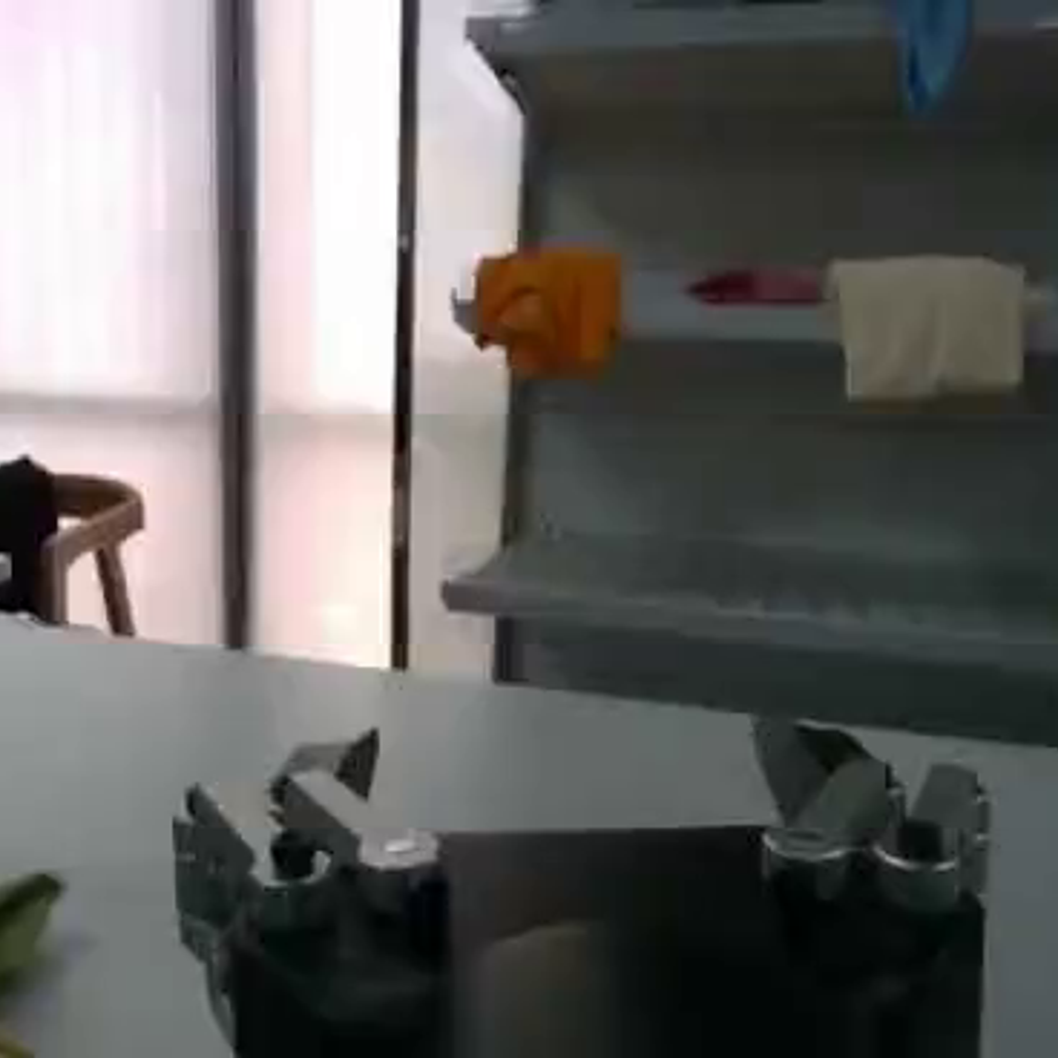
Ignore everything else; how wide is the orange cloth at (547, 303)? approximately 18.9 centimeters
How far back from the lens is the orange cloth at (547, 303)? approximately 115.6 centimeters
